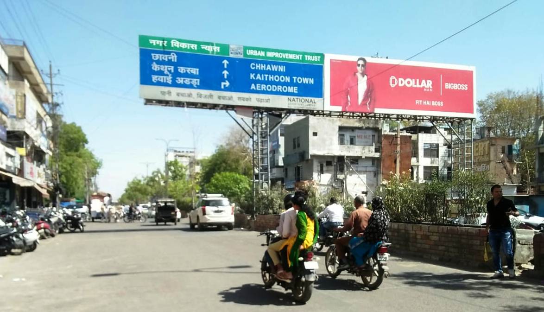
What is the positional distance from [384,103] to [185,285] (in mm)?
23171

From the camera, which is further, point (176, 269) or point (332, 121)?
point (332, 121)

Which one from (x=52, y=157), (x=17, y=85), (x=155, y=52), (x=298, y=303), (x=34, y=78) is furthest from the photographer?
(x=52, y=157)

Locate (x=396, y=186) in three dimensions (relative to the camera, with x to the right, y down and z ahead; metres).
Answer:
(3.75, 0.91, 14.15)

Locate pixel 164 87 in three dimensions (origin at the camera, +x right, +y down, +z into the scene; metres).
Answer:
(-5.55, -3.51, 24.19)

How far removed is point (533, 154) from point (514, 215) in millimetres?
47687

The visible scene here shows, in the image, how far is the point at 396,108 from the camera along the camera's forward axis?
96.9ft

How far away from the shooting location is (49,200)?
63469 mm

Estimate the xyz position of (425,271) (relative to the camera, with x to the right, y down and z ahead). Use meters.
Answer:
(3.28, 2.47, 10.06)

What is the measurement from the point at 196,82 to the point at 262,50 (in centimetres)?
418

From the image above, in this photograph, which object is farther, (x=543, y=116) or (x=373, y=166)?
(x=373, y=166)

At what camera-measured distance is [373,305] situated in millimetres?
6906

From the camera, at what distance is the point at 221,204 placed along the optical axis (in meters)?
24.9

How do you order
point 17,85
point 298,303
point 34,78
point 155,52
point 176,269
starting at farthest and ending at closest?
point 34,78, point 17,85, point 155,52, point 176,269, point 298,303

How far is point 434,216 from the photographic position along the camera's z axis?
12.6 m

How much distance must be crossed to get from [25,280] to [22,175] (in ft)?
96.4

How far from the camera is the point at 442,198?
12484 mm

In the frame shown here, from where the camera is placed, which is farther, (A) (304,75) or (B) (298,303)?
(A) (304,75)

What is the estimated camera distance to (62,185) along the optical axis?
225 ft

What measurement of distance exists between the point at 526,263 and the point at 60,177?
68.8 meters

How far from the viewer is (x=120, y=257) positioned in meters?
13.3

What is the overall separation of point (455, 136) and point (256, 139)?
16185 millimetres

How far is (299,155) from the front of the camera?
167 feet
